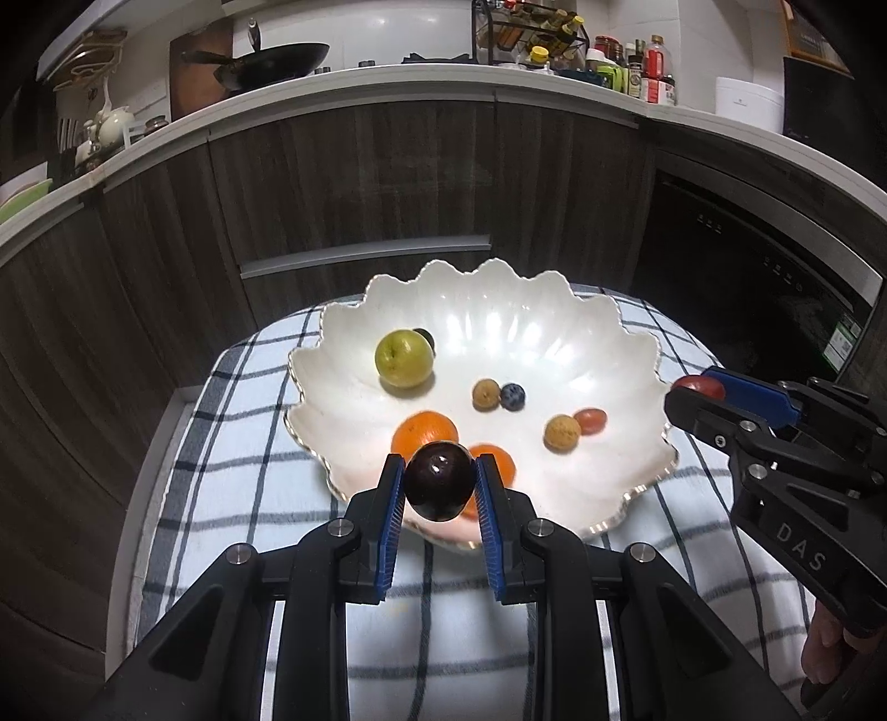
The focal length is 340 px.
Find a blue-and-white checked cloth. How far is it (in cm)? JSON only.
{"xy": [233, 488], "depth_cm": 21.6}
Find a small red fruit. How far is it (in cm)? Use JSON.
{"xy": [589, 420], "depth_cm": 24.2}
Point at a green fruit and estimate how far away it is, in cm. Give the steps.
Location: (403, 358)
Edge pixels: (404, 329), (404, 390)
Span in the image = 390 - 329 = 61 px
True span ≈ 4.9 cm
Distance = focal length × true span / span in the image = 340 × 4.9 / 61 = 27.3 cm
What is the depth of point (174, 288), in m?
0.641
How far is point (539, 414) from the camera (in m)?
0.268
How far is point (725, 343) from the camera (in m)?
0.497
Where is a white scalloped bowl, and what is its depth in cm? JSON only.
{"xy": [555, 328], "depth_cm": 31.5}
